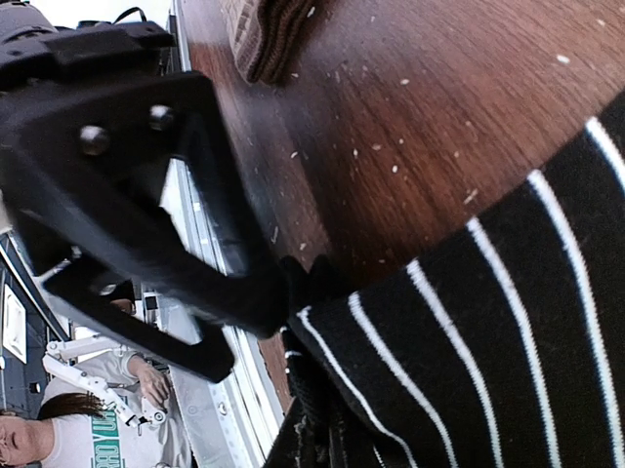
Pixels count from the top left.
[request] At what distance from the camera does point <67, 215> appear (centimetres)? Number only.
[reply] 6
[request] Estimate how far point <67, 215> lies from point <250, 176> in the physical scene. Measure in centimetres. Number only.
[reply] 9
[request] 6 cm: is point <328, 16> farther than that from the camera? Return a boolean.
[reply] True
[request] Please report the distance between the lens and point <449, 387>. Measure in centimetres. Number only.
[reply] 5
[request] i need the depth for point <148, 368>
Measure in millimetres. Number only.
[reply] 815
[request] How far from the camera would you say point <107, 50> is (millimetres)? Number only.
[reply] 70
